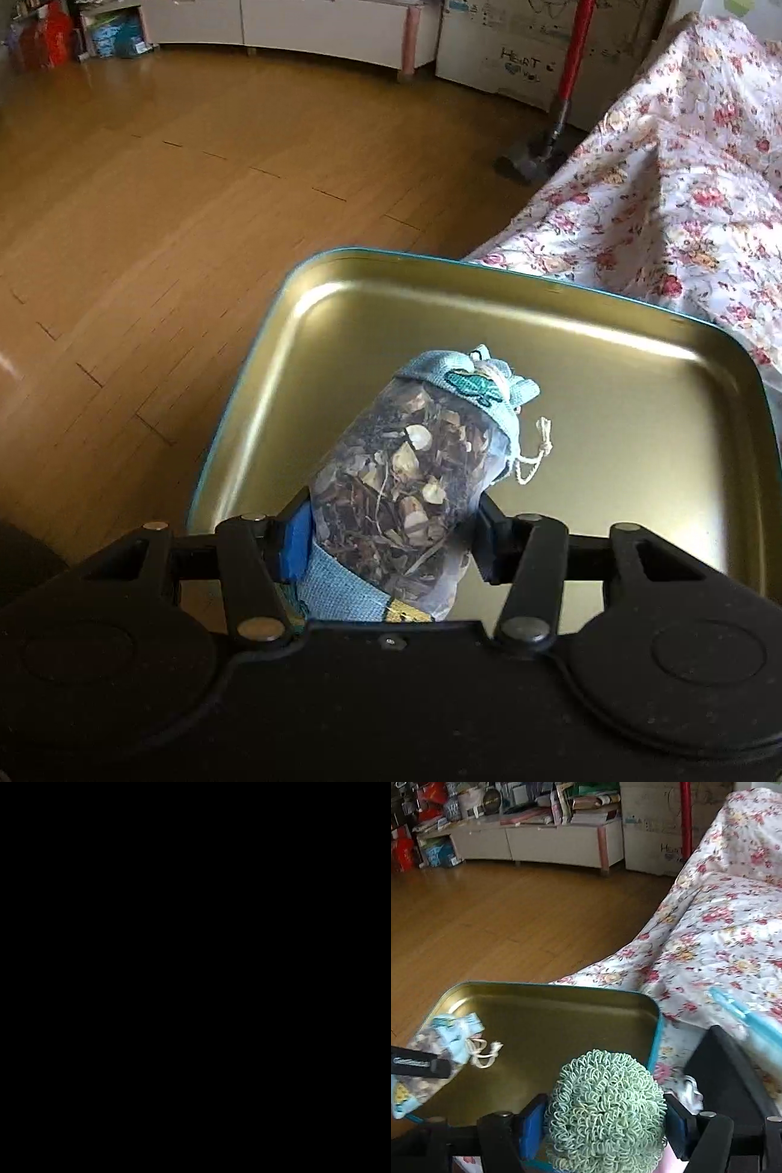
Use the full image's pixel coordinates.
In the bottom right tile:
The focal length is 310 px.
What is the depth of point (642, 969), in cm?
55.6
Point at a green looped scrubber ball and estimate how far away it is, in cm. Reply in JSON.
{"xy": [605, 1117], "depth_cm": 11.1}
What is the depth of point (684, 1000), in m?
0.356
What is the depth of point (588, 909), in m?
1.383
